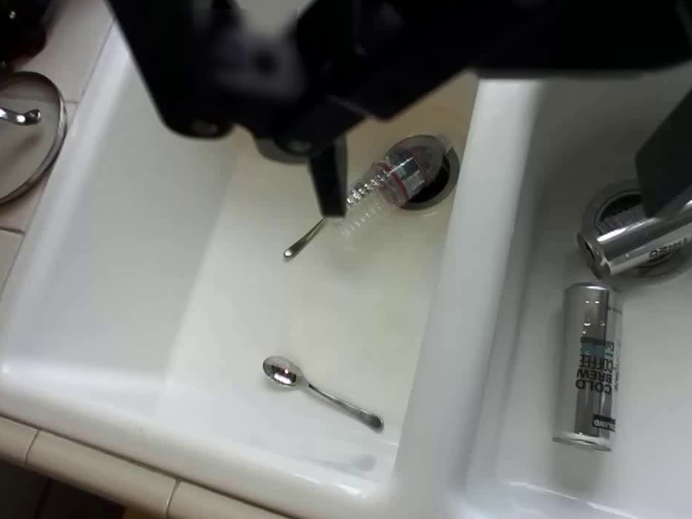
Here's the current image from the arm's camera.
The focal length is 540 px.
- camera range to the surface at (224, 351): 42.5 cm
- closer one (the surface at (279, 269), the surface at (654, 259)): the surface at (654, 259)
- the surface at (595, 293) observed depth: 31.8 cm
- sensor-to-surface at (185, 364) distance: 43.2 cm
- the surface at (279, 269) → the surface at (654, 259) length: 26.6 cm
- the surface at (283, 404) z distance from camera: 40.0 cm
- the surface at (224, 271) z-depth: 43.9 cm
